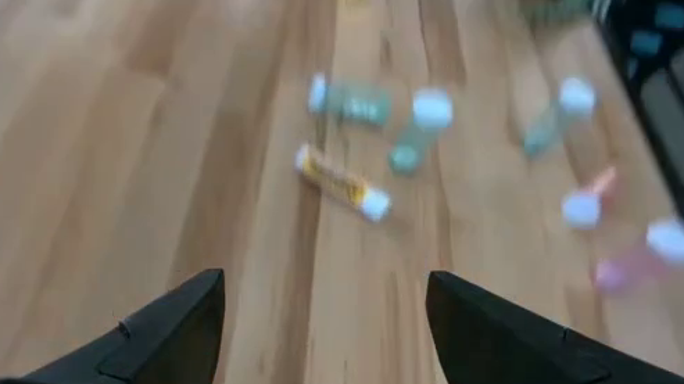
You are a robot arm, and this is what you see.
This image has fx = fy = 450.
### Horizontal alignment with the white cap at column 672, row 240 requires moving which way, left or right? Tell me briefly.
Right, as far as I can tell.

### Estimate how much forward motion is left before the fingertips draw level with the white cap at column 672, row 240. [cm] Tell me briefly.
Close to 16.1cm.

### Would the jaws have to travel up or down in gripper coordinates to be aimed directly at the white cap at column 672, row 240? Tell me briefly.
The gripper should go down.

